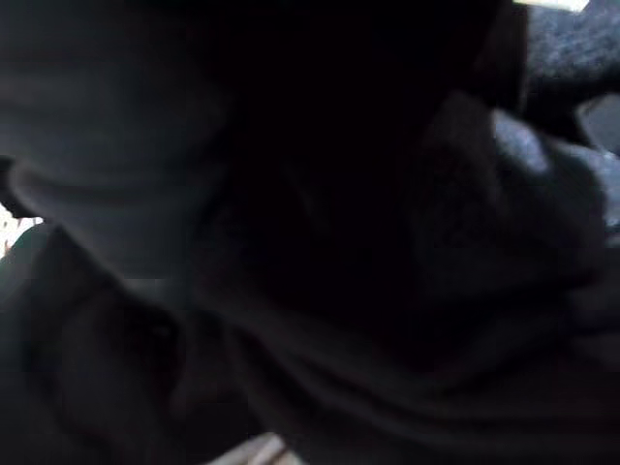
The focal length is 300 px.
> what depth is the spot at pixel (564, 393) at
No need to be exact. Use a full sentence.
The estimated depth of the spot at pixel (564, 393) from the camera is 6 centimeters.
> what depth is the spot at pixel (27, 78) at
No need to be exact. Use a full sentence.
The estimated depth of the spot at pixel (27, 78) from the camera is 4 centimeters.
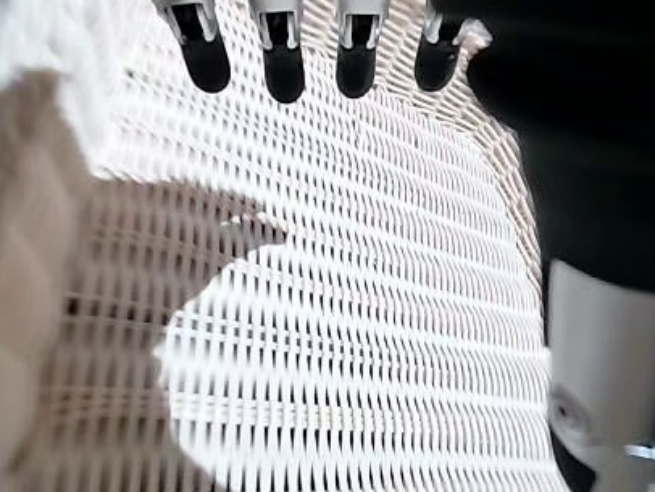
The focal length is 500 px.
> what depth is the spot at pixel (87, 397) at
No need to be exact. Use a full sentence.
The estimated depth of the spot at pixel (87, 397) from the camera is 15 centimeters.
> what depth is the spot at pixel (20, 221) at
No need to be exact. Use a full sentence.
The estimated depth of the spot at pixel (20, 221) from the camera is 12 centimeters.
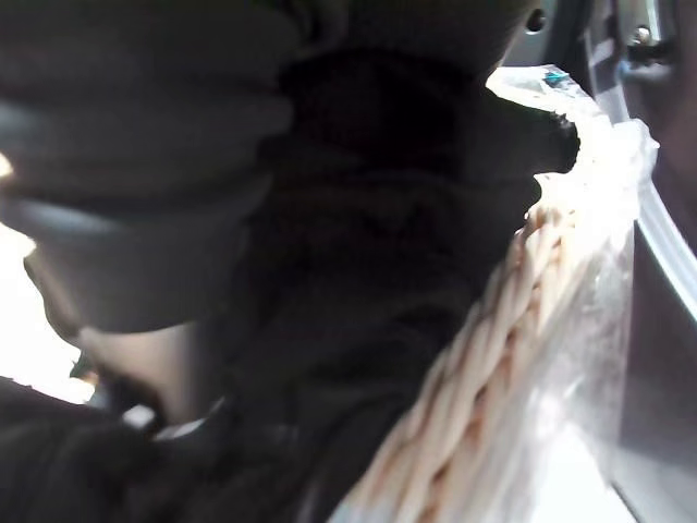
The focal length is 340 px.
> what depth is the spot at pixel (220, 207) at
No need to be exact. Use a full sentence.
The estimated depth of the spot at pixel (220, 207) from the camera is 6 centimeters.
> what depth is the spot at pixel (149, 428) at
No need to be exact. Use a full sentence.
The estimated depth of the spot at pixel (149, 428) from the camera is 8 centimeters.
